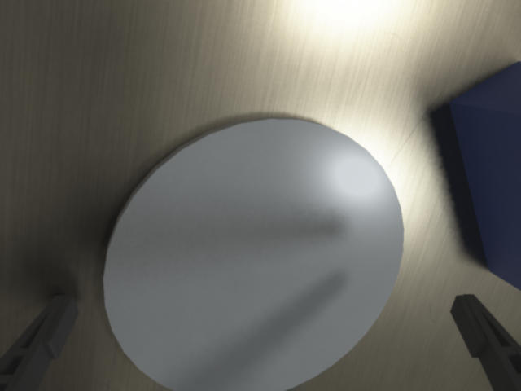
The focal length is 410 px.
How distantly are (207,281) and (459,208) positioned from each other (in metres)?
0.10

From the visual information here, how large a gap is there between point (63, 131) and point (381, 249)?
0.11 meters

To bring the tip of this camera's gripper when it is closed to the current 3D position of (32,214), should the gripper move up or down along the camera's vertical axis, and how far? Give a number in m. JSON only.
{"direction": "up", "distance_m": 0.026}

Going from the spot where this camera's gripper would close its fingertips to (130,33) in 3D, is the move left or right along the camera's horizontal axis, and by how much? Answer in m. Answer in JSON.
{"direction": "left", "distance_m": 0.034}

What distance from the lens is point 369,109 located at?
132 millimetres

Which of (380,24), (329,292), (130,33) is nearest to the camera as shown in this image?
(130,33)

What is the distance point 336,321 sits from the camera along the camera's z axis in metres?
0.15

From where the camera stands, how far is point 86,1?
9.8 cm

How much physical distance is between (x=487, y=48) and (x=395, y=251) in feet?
0.25

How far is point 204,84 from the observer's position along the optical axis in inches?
4.46

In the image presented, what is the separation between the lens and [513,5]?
136 millimetres

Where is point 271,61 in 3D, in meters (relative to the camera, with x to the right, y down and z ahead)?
(0.003, -0.038, 0.117)

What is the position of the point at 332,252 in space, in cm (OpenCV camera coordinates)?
(2.5, 2.0, 14.1)

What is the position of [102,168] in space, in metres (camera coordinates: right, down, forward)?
(-0.043, -0.007, 0.112)

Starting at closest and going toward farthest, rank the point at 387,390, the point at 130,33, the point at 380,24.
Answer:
the point at 130,33, the point at 380,24, the point at 387,390

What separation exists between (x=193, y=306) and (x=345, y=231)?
2.24 inches

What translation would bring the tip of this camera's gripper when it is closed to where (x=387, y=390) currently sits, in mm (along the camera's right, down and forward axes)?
(55, 55, 63)

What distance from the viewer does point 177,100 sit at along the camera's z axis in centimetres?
11.3

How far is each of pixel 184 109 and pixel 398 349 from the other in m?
0.14

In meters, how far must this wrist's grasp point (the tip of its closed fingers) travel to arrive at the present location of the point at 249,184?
0.04

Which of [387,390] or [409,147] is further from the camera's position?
[387,390]

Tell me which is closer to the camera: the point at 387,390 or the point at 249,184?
the point at 249,184

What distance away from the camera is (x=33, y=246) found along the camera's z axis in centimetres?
11.3

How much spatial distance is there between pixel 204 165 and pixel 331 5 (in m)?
0.06

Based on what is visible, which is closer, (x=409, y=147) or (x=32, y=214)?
(x=32, y=214)

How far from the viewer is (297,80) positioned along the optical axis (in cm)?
12.1

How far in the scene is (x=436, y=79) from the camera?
0.14 metres
